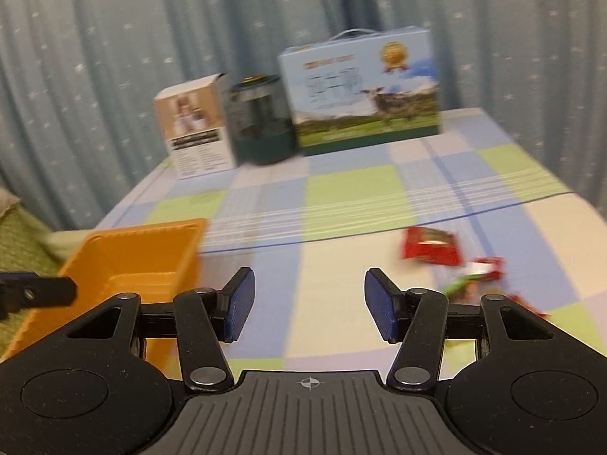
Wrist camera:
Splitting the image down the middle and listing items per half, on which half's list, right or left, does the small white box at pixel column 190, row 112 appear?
left
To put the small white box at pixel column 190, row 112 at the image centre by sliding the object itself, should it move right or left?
right
